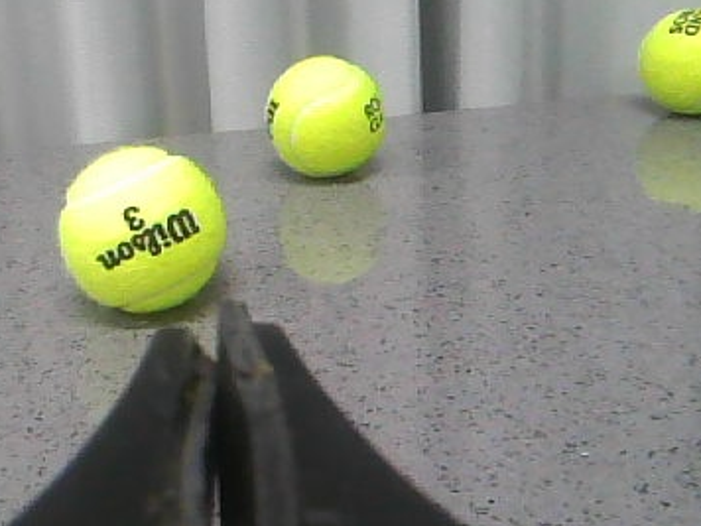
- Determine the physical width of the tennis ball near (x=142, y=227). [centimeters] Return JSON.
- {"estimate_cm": 6.4}
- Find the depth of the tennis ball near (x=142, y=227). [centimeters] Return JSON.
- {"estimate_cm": 36.3}
